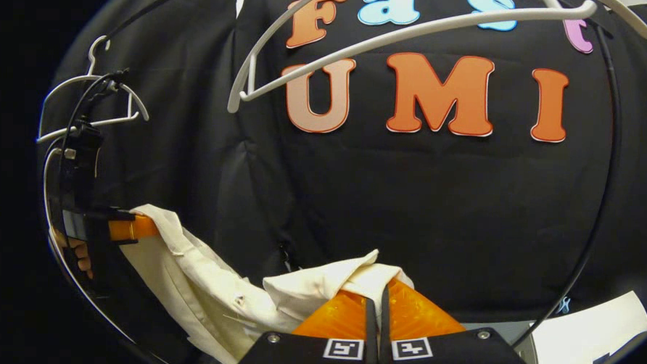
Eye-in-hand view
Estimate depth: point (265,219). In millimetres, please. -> Approximately 1160 mm.
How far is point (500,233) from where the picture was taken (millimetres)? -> 686 mm from the camera.
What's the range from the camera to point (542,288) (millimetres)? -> Somewhere near 622 mm.
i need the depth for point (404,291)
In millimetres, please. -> Estimated at 111 mm.
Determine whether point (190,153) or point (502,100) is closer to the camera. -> It's point (502,100).
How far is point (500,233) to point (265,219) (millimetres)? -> Estimated: 1090 mm.
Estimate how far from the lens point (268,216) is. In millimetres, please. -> Maybe 1176 mm.
